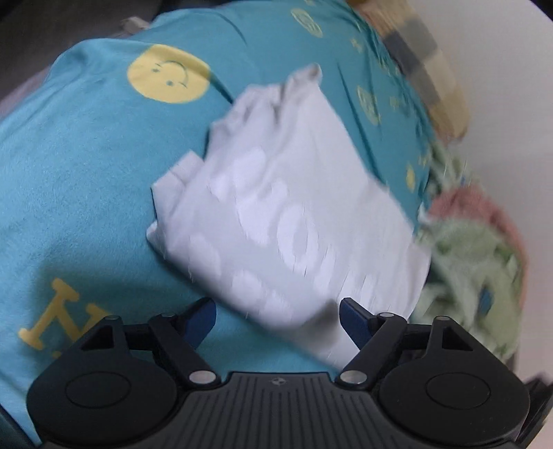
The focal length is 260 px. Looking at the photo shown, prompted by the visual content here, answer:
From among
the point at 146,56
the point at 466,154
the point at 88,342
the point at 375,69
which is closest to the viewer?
the point at 88,342

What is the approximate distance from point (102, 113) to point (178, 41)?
0.12 metres

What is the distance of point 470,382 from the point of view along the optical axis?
0.05 metres

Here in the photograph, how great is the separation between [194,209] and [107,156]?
72 millimetres

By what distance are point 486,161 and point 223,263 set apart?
159.8 cm

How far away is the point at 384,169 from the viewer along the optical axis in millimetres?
395

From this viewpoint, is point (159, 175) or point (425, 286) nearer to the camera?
point (159, 175)

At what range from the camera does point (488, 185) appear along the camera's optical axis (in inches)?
39.72

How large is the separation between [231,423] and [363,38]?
2.785 feet

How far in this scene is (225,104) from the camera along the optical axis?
0.20m

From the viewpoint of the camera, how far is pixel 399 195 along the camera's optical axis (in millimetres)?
422

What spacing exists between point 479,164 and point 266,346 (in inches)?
62.07

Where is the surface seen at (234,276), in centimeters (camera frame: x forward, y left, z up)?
(14.6, 2.6, -2.0)

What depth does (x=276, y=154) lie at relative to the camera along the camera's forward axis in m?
0.17

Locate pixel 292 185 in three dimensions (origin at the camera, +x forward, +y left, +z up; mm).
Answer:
(179, -9, 39)

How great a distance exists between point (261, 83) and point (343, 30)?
45.3 cm

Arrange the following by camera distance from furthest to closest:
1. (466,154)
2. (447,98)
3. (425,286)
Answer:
(466,154) → (447,98) → (425,286)

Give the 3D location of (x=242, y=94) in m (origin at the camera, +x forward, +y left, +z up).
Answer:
(0.208, 0.034, 0.134)

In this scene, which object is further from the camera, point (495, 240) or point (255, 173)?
point (495, 240)

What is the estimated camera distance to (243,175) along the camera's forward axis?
0.15 metres

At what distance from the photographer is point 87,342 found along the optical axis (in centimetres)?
6.8

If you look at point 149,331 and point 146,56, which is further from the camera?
point 146,56

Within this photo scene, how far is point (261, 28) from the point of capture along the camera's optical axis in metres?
0.26
